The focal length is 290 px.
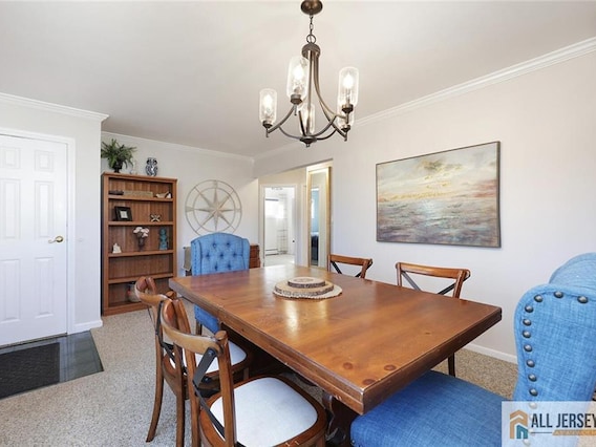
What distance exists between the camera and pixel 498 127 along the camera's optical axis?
245cm

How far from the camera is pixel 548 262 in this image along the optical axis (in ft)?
7.28

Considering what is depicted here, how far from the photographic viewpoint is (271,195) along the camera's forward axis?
994 cm

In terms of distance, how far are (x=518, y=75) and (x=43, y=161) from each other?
449 centimetres

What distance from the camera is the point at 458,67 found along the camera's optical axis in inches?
92.1

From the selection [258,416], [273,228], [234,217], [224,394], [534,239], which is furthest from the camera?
[273,228]

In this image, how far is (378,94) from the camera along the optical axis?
9.31ft

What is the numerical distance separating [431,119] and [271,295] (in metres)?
2.38

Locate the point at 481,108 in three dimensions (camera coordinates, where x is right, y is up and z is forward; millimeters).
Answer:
(1594, 1001, 2556)

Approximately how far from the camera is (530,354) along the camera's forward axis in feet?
2.26

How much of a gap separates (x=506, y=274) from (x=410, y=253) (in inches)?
33.2

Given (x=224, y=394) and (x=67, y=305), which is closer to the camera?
(x=224, y=394)

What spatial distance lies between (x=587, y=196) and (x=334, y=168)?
8.08ft

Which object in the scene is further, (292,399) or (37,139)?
(37,139)

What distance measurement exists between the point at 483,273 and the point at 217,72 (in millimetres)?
2834

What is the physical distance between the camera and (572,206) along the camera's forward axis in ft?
6.92

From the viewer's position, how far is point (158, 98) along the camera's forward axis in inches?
116

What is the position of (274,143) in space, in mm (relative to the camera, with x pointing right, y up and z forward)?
(-373, 1261, 4627)

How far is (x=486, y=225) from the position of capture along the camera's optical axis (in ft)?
8.21

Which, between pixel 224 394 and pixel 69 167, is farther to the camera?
pixel 69 167

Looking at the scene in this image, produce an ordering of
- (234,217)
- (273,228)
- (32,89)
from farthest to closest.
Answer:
(273,228) > (234,217) > (32,89)

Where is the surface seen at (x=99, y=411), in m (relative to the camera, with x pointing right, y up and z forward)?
(-1.25, -1.18, 1.86)

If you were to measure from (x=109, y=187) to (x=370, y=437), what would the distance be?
4.28 meters
